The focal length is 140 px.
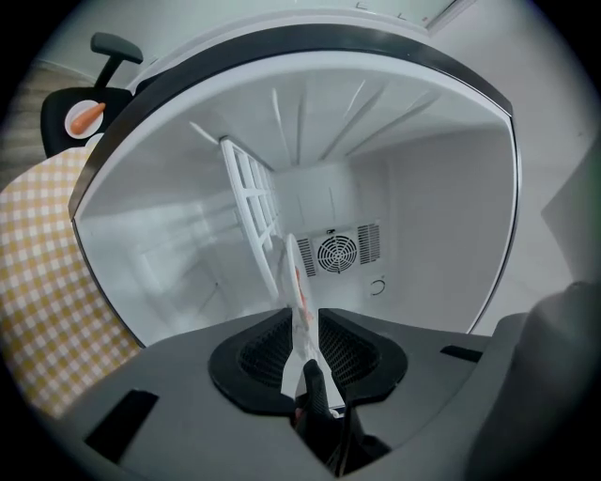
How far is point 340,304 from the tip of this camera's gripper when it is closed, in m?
0.26

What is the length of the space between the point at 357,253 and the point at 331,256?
0.06 metres

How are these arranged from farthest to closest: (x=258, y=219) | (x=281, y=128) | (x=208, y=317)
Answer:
(x=208, y=317)
(x=258, y=219)
(x=281, y=128)

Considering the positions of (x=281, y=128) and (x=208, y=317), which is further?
(x=208, y=317)

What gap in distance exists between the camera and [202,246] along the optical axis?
0.768 ft

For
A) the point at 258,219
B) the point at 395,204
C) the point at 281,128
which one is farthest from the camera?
the point at 395,204

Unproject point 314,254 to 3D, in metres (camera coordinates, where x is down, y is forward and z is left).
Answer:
(0.031, 0.278, -0.020)

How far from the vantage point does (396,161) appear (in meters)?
0.20

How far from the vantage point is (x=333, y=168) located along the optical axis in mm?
231

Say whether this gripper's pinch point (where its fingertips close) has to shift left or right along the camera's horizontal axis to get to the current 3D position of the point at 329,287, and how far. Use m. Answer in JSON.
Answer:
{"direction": "right", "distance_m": 0.049}

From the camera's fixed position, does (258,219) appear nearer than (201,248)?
Yes

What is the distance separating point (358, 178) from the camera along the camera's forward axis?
0.24 meters

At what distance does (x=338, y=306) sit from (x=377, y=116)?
36.4cm

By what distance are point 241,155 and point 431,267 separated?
292mm

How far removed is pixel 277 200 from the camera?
0.24m

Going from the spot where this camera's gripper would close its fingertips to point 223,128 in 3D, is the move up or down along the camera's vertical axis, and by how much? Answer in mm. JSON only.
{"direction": "up", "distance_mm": 112}

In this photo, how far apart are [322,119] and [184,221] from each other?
0.25m

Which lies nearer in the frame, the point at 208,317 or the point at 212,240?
the point at 208,317

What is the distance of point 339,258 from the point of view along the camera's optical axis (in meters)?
0.28

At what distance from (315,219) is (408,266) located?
212 millimetres

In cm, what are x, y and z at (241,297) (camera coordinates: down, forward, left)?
(13.9, 30.8, 14.8)

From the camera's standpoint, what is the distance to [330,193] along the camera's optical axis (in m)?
0.25

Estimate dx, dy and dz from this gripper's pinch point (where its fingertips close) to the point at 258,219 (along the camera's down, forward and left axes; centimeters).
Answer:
(-6.8, -0.3, 4.3)

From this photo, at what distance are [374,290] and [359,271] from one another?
3.16 inches

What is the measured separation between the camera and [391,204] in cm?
25.5

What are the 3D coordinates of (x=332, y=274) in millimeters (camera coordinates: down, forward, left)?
(78, 298, -62)

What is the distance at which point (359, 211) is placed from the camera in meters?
0.26
